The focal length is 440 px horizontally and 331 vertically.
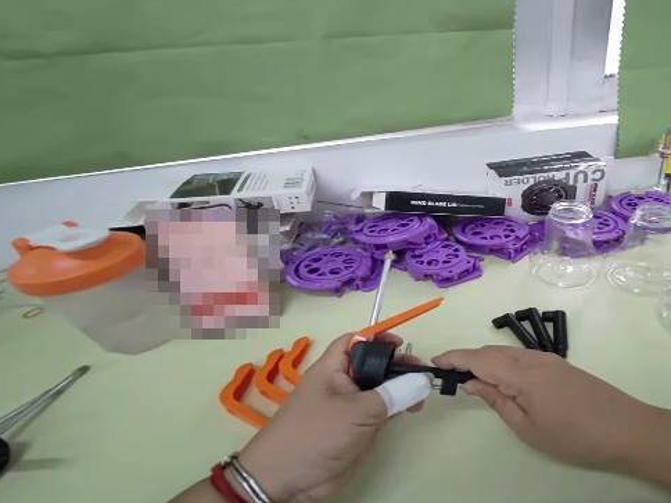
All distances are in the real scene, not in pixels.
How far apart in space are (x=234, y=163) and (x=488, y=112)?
333mm

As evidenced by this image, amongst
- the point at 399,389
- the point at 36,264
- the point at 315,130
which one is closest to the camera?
the point at 399,389

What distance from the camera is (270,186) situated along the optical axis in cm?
54.0

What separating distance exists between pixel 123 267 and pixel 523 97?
0.549 metres

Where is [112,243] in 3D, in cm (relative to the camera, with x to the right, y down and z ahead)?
(-17.6, -1.2, 44.2)

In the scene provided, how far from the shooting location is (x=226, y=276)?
0.486m

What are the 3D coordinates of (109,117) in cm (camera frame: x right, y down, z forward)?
(-23.3, -19.5, 55.2)

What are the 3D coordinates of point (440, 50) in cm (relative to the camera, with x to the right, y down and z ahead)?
(12.0, -32.1, 49.5)

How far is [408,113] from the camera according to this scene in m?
0.556

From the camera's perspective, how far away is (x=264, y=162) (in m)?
0.582

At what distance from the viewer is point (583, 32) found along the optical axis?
1.628ft

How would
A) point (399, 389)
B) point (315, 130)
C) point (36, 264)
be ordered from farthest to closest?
point (315, 130)
point (36, 264)
point (399, 389)

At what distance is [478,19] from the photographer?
1.503 ft

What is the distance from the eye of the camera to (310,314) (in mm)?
501

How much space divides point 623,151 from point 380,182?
35.2 centimetres

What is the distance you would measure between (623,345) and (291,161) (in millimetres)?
466

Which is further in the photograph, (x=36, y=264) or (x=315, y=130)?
(x=315, y=130)

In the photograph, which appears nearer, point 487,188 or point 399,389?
point 399,389

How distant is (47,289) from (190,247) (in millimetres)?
108

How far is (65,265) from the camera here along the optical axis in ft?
1.442

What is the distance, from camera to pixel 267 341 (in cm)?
47.4

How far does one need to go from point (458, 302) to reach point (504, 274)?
7.8cm
